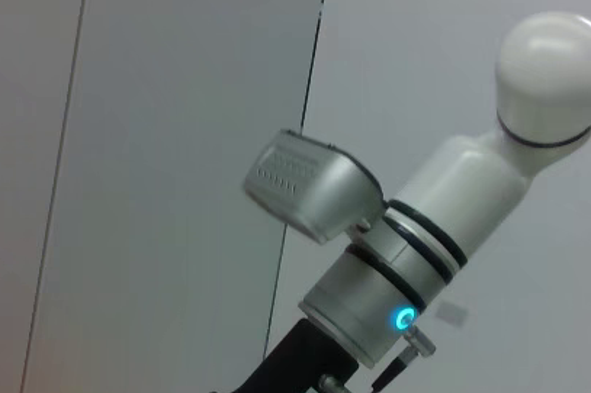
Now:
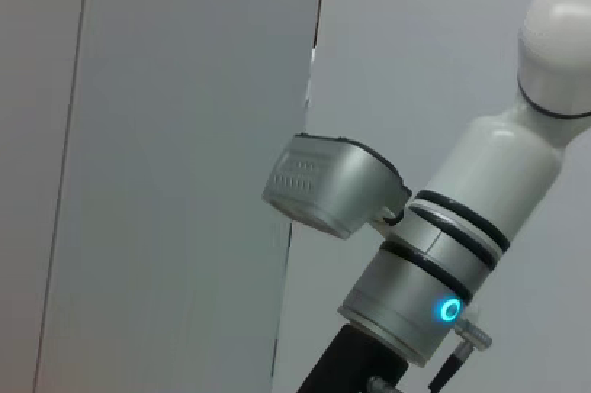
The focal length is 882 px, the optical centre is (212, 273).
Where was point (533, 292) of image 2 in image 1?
[521, 293]
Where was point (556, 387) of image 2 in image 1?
[540, 387]
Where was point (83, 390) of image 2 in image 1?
[74, 369]
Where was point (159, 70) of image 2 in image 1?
[160, 60]
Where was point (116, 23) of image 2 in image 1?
[119, 13]
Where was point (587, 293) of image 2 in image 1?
[573, 296]
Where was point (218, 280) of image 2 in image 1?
[212, 269]
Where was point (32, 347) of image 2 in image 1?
[25, 323]
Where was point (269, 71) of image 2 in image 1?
[270, 67]
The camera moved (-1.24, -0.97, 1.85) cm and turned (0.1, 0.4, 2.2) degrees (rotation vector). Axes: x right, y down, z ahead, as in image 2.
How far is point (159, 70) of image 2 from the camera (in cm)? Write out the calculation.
In image 1: (160, 60)
Lens distortion: small
With the camera's turn undone = (160, 60) rotated by (-0.1, -0.4, -2.2) degrees = (146, 64)
Shift in x = 146 − 159 = -13 px
Pixels from centre = 146 − 212 = -66 px
Depth = (focal length × move right − pixels from centre × move ahead) ÷ shift = (882 × (-1.24) − (-66) × 1.85) ÷ (-13) = (-1093.68 − (-122.1)) ÷ (-13) = -971.58 ÷ (-13) = 74.7 cm
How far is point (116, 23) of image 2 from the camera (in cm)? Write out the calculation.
In image 1: (119, 13)
Lens distortion: small
With the camera's turn undone = (119, 13) rotated by (-0.1, -0.4, -2.2) degrees = (103, 18)
Shift in x = 103 − 116 = -13 px
Pixels from centre = 103 − 212 = -109 px
Depth = (focal length × move right − pixels from centre × move ahead) ÷ shift = (882 × (-1.24) − (-109) × 1.85) ÷ (-13) = (-1093.68 − (-201.65)) ÷ (-13) = -892.03 ÷ (-13) = 68.6 cm
